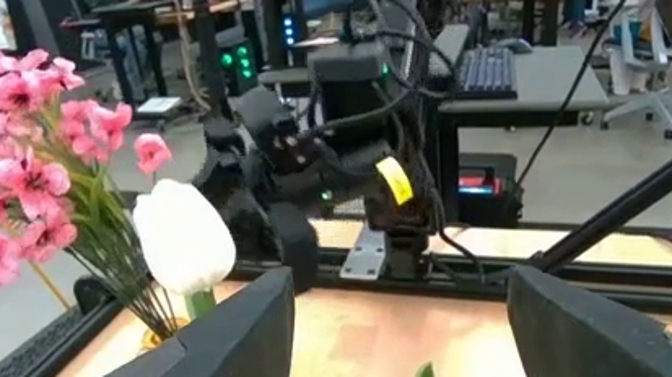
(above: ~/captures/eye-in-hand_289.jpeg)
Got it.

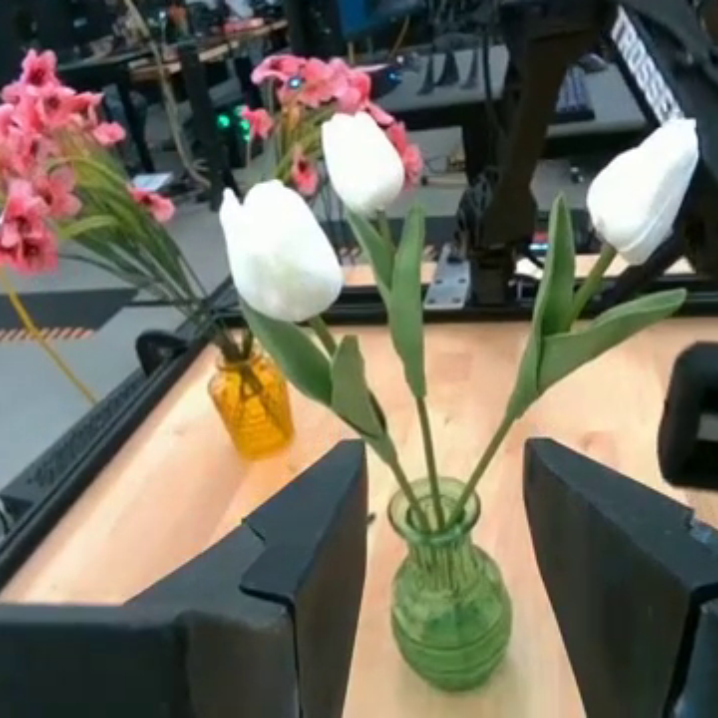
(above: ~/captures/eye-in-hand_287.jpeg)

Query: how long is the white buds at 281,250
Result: Approximately 2 inches.
